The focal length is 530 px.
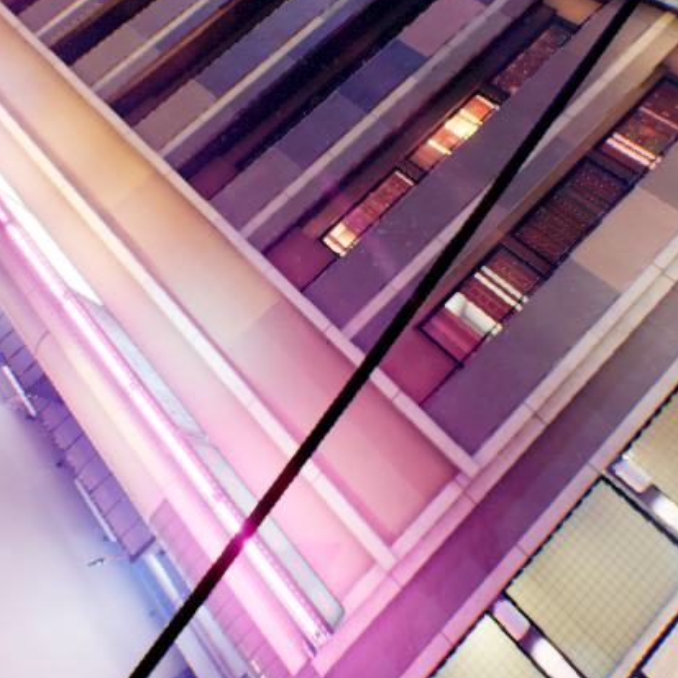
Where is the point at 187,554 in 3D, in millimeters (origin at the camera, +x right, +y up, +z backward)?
(-2650, -3648, -9640)

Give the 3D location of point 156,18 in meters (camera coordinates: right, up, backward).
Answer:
(-4.96, 8.73, -13.00)

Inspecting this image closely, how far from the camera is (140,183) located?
11806 millimetres

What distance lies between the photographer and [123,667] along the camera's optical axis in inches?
520

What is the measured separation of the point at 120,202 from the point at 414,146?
722 centimetres

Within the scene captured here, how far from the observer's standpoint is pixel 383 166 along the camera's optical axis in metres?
12.4

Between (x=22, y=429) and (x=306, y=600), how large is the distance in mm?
13403

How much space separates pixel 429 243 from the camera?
1030 centimetres

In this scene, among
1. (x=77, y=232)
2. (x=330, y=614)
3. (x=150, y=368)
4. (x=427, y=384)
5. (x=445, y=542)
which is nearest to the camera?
(x=330, y=614)

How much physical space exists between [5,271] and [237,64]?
739 cm

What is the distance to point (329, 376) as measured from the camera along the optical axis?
10.1 m

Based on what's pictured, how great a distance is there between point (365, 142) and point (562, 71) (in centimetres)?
452

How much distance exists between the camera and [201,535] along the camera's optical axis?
30.5 ft

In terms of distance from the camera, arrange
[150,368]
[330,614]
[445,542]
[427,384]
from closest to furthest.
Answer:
1. [330,614]
2. [445,542]
3. [150,368]
4. [427,384]

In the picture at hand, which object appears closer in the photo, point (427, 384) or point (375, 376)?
point (375, 376)

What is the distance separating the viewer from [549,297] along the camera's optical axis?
383 inches

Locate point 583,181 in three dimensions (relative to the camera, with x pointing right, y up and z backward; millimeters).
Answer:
(5629, 3699, -12003)

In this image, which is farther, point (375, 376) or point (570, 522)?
point (570, 522)

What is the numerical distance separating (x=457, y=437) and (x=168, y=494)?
5.11 meters

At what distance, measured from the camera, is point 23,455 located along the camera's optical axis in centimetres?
1586

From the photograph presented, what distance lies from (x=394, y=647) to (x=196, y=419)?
4820 mm

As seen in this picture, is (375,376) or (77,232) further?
(77,232)

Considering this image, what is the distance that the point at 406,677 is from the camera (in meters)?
8.77
